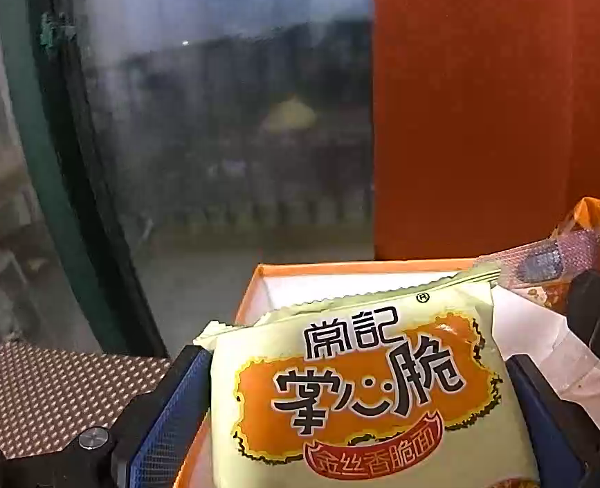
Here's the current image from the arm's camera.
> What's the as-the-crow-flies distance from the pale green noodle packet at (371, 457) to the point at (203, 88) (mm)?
Around 443 millimeters.
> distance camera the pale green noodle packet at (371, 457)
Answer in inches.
Its depth is about 3.3 inches.
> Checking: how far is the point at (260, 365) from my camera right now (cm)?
Close to 10.1 centimeters.
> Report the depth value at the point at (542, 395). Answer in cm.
Somewhere near 7.8 centimeters.
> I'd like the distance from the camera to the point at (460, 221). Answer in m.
Roughly 0.283 meters.
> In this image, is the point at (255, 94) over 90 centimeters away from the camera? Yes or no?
No.
